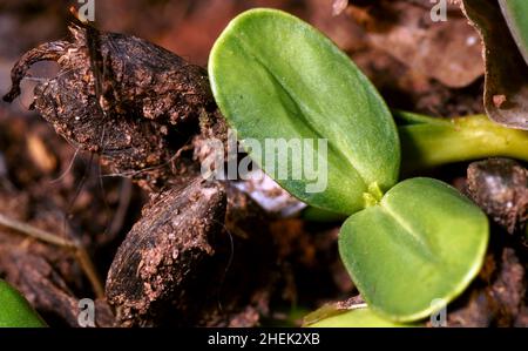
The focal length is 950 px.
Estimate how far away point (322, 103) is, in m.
0.080
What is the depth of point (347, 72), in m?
0.081
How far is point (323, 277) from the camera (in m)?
0.096
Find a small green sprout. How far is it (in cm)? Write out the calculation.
Position in the image: (359, 160)
Edges: (237, 17), (453, 298)
Span in the image = sqrt((453 - 237)**2 + (298 - 17)**2) = 354 px
Actual span ~ 2.9 cm
Depth = focal length * actual span / span in the image = 950 * 2.9 / 354 = 7.8 cm
